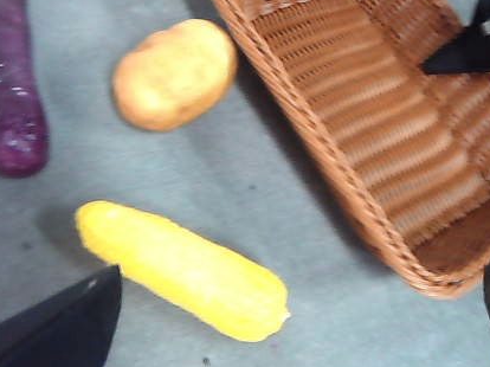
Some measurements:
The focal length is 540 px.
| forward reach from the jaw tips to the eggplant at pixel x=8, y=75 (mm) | 209 |
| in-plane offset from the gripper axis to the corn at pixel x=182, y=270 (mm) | left by 70, down by 88 |
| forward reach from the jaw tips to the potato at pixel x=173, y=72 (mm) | 233 |
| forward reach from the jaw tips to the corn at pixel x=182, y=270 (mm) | 153 |
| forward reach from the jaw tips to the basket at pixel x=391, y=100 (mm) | 350 |
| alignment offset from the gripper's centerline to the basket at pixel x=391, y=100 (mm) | right by 76, down by 35 |
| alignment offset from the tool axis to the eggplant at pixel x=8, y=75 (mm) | left by 178, up by 12 |
